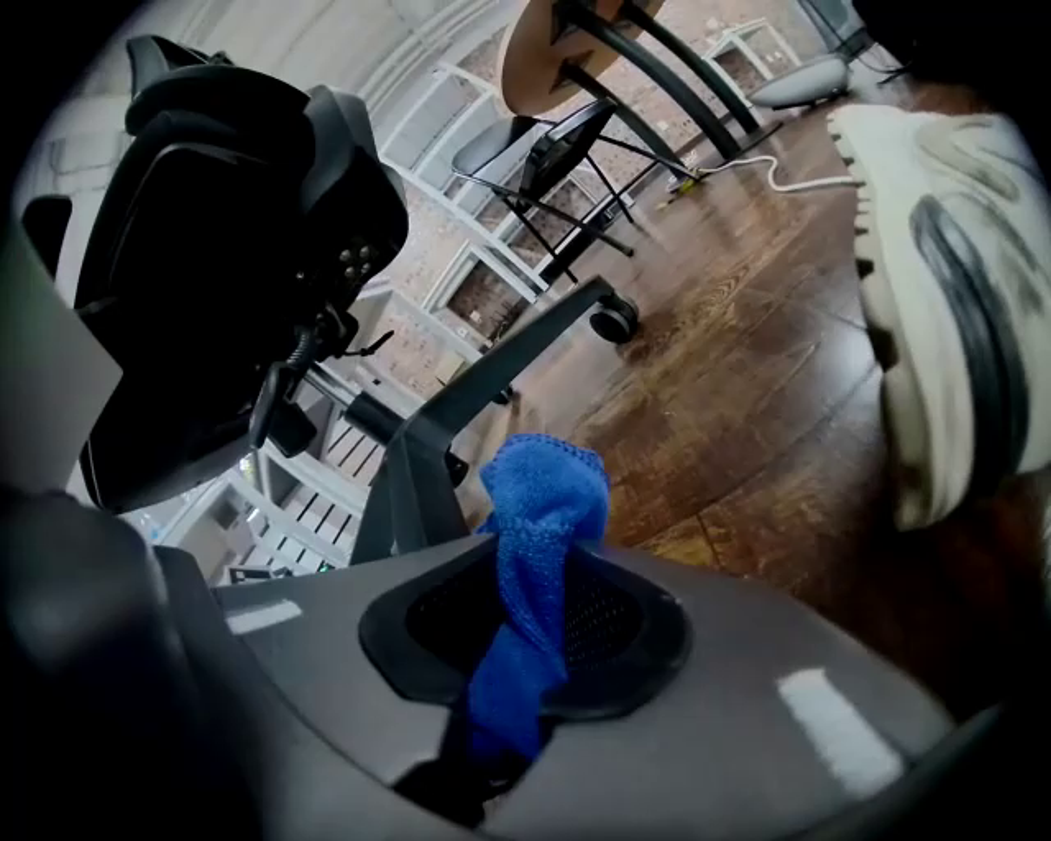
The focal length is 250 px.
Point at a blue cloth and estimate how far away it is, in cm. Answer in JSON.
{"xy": [539, 519], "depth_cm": 9.6}
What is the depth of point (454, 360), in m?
2.194
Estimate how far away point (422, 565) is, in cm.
6.9
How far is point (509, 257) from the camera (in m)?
1.763
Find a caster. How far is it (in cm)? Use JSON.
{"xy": [616, 322], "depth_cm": 32.9}
